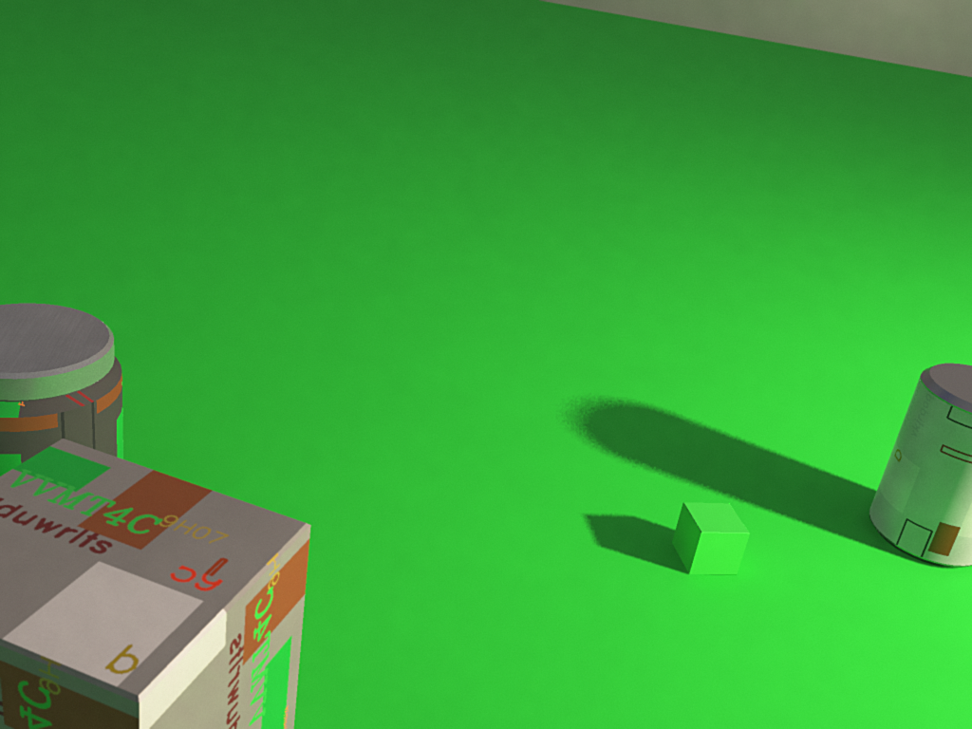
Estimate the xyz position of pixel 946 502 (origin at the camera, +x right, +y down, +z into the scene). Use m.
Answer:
(0.277, 0.083, 0.598)

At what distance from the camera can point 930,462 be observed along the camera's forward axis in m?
0.598

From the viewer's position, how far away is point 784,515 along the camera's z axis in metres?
0.646

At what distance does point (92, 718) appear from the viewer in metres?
0.184

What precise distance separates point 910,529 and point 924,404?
0.079 meters

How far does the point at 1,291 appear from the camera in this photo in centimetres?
77.4

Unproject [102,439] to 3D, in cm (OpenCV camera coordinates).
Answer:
(-18.8, 3.6, 48.6)

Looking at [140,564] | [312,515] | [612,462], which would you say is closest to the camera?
[140,564]

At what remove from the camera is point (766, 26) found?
3361mm

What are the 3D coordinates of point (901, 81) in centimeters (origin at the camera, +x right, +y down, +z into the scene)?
(121.1, -82.6, 289.5)

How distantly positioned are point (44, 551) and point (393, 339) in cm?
59.4

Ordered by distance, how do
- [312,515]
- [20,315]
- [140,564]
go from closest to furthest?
[140,564]
[20,315]
[312,515]

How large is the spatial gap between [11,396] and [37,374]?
1.5 cm

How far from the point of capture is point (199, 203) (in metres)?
1.028

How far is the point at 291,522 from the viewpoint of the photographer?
231 mm

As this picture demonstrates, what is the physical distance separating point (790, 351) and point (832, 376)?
50 mm

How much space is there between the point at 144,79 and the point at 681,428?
1.118 metres

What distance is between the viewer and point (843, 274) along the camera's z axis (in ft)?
3.712

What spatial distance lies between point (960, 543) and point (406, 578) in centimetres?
34.0

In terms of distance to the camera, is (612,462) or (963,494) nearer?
(963,494)

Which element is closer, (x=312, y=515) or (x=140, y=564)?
(x=140, y=564)

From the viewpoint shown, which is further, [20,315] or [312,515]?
[312,515]

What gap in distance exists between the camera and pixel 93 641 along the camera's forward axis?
188 mm
